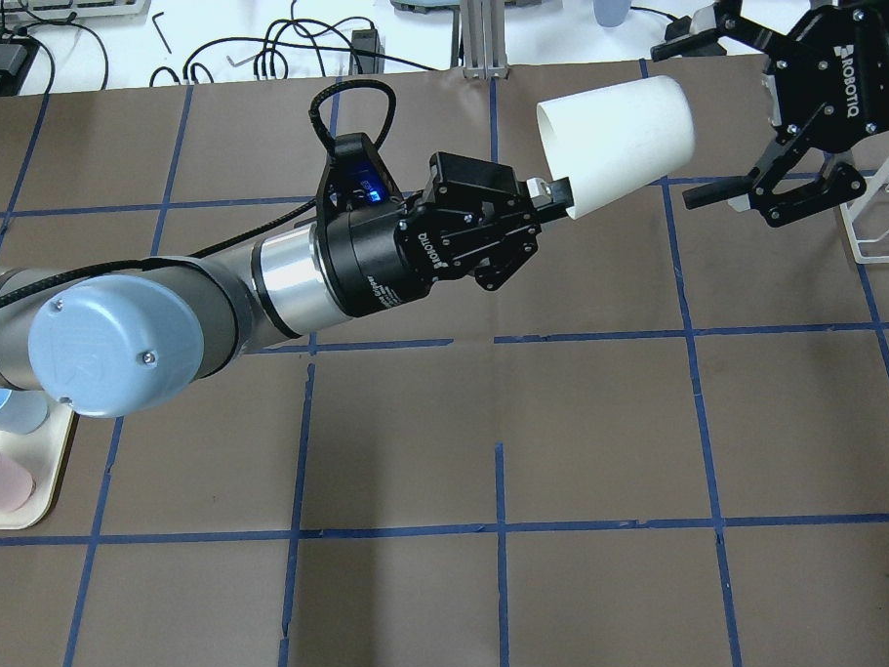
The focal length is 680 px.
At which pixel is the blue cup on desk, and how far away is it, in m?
(609, 13), 1.178 m
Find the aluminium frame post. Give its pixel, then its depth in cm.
(484, 21), 97.2 cm
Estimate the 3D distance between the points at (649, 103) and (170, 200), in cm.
82.0
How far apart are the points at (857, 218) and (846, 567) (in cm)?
46.3
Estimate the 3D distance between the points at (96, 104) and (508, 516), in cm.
93.1
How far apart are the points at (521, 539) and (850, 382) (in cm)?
44.7
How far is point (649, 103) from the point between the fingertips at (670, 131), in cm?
2.9
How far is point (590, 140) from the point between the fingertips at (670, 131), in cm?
6.0
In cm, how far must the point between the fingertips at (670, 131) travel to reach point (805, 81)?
7.8
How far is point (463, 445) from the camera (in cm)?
82.8
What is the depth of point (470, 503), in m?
0.80
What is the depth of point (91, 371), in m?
0.36
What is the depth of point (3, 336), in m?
0.38
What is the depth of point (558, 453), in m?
0.82
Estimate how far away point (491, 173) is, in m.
0.45
